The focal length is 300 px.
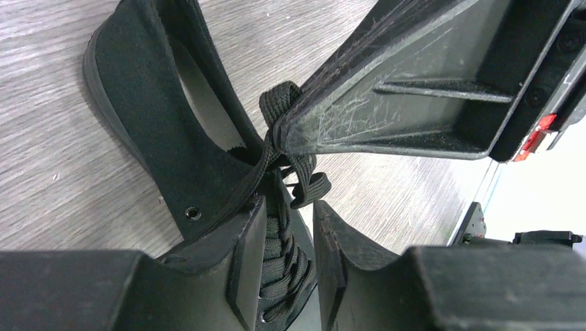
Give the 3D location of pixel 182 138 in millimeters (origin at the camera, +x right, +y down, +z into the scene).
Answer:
(-53, -13, 142)

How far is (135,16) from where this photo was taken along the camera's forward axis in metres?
0.117

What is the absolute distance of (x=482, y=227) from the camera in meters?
0.532

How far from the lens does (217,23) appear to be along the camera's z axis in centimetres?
21.1

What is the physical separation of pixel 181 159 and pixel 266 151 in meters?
0.061

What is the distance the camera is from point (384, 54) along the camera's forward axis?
88mm

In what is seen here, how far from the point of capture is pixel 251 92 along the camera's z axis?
22.9cm

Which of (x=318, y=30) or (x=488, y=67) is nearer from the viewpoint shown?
(x=488, y=67)

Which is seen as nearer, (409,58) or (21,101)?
(409,58)

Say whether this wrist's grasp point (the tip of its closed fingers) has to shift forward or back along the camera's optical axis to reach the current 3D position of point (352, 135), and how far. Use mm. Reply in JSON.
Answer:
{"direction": "back", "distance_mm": 45}

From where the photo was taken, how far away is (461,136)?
0.388 ft

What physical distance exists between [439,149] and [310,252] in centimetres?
13.2

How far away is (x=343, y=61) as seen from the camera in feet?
0.312

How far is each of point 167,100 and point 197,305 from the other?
10.6cm

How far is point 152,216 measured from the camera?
180mm

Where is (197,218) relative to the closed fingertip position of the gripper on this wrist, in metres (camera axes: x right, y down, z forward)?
(-0.047, 0.009, 0.007)

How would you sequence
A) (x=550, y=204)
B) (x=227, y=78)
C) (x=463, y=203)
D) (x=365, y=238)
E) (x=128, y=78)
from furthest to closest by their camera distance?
1. (x=550, y=204)
2. (x=463, y=203)
3. (x=227, y=78)
4. (x=128, y=78)
5. (x=365, y=238)

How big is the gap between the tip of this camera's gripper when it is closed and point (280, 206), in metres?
0.013

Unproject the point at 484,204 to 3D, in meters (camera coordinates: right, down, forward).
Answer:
(0.367, 0.074, 0.569)

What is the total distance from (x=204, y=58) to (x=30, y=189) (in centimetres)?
10.6

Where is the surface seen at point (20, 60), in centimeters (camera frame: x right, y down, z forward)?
(-13.1, -5.1, 14.2)

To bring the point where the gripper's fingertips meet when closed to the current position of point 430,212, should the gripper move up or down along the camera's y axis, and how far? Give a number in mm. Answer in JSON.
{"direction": "down", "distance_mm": 47}

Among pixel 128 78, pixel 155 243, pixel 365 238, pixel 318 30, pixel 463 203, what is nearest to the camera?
pixel 365 238

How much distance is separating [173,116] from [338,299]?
0.363 ft

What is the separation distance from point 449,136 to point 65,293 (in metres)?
0.124

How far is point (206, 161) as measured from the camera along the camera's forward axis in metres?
0.148

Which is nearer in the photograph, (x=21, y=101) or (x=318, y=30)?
(x=21, y=101)
